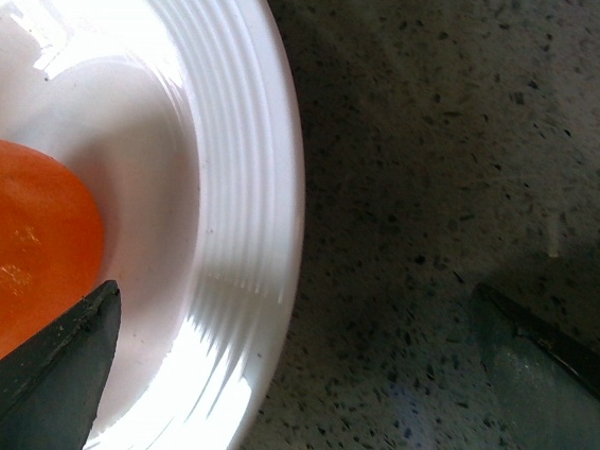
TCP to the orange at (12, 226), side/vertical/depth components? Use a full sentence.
Along the gripper's own axes, the orange at (12, 226) is offset from the fingertips by 0.077 meters to the left, 0.005 meters up and 0.021 meters forward.
